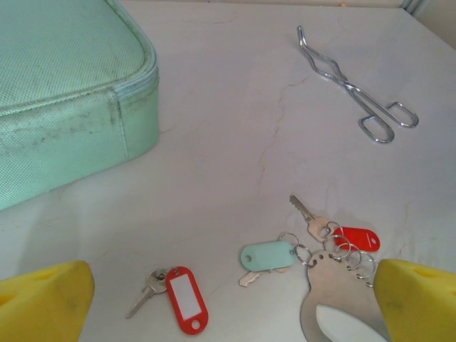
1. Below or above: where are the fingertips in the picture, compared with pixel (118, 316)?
above
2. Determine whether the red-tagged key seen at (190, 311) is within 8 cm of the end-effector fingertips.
no
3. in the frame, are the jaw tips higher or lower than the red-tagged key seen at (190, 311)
higher
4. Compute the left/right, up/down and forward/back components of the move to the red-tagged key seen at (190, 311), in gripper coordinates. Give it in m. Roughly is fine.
left by 0.03 m, down by 0.11 m and forward by 0.07 m
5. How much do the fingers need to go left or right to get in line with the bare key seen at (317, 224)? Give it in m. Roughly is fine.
right by 0.08 m
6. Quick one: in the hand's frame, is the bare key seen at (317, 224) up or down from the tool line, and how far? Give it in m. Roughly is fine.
down by 0.09 m
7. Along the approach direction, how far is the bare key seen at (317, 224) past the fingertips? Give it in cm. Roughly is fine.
15 cm
